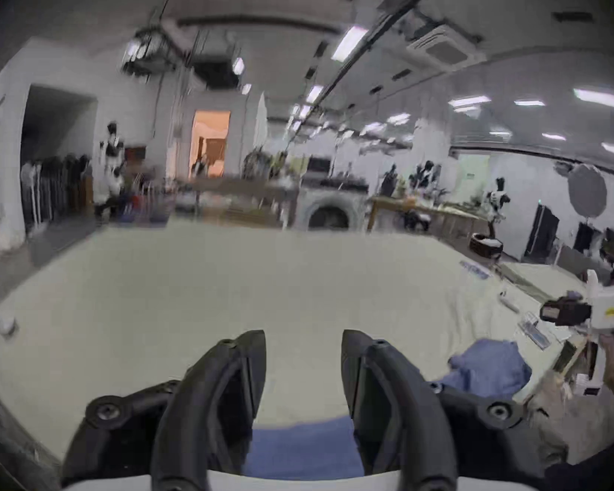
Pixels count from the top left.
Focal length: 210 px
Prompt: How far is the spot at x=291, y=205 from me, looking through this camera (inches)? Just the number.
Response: 69.5

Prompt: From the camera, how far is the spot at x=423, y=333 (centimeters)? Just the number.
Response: 47.4

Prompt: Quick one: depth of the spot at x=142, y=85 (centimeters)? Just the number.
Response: 339.0

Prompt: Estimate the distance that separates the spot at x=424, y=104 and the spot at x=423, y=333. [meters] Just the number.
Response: 7.830

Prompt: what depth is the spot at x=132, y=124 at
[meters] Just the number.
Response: 3.608

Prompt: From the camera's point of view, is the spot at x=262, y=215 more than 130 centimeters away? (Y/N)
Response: Y

